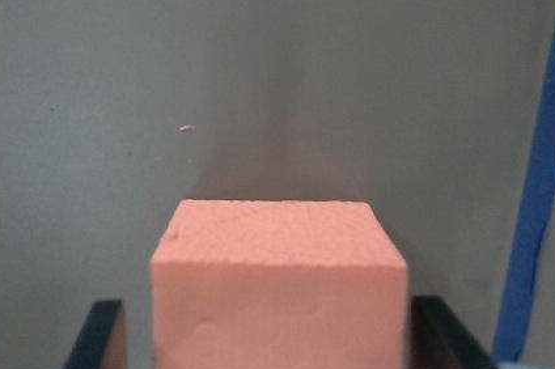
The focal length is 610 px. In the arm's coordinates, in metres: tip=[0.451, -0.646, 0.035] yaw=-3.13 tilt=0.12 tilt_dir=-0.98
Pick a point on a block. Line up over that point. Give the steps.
Block: pixel (279, 296)
Going straight down, the gripper lands at: (265, 324)
Offset right in the picture ≈ 0.004 m
Offset up in the picture ≈ 0.015 m
Picture right, in the arm's axes = (cos(yaw), sin(yaw)) = (cos(-3.13), sin(-3.13)) = (-1.000, -0.012)
Picture up, in the arm's axes = (-sin(yaw), cos(yaw)) = (0.012, -1.000)
Move = offset right * picture right + offset up * picture up = 0.004 * (-1.000, -0.012) + 0.015 * (0.012, -1.000) = (-0.004, -0.015) m
Goal = tip + move = (0.451, -0.646) + (-0.004, -0.015) = (0.447, -0.661) m
Length of the move = sqrt((-0.004)^2 + (-0.015)^2) = 0.016 m
Lined up already (within 0.02 m)? 0.016 < 0.02, so yes
